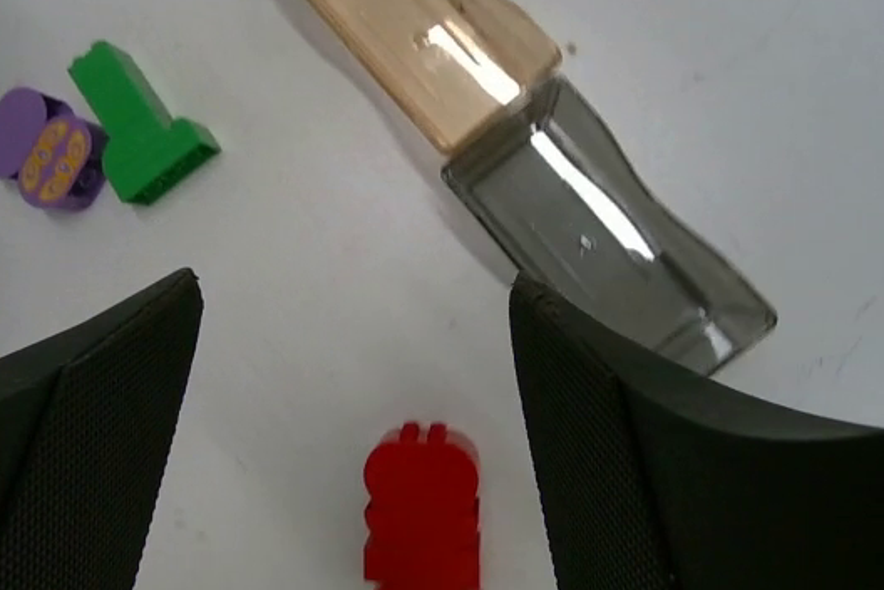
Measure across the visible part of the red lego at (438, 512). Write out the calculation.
True size ~ 6.2 cm
Edges: (365, 512), (479, 512)
Size in pixels = 479 - 365 = 114 px
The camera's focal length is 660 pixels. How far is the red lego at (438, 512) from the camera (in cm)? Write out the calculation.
Distance from the camera = focal length * true size / size in pixels = 660 * 6.2 / 114 = 35.9 cm
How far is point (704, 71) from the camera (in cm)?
38.1
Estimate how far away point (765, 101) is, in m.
0.374
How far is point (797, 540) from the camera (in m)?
0.053
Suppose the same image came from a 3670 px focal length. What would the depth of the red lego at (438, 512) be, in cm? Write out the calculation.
Distance from the camera = focal length * true size / size in pixels = 3670 * 6.2 / 114 = 199.6 cm
